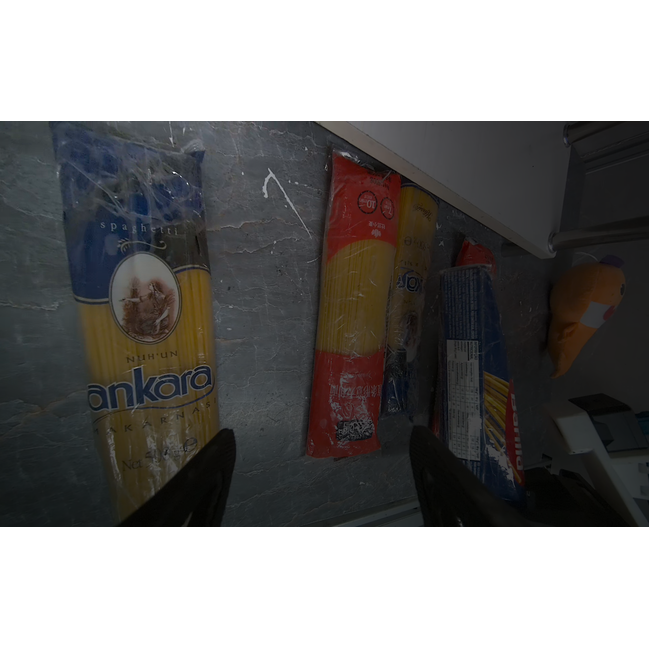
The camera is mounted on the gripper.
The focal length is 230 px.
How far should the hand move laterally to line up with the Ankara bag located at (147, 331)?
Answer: 11.6cm left
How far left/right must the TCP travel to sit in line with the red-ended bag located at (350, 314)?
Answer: 2.9cm right
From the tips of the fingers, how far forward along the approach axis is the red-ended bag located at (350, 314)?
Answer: 14.2cm
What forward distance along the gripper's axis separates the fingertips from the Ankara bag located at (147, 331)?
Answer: 7.1cm
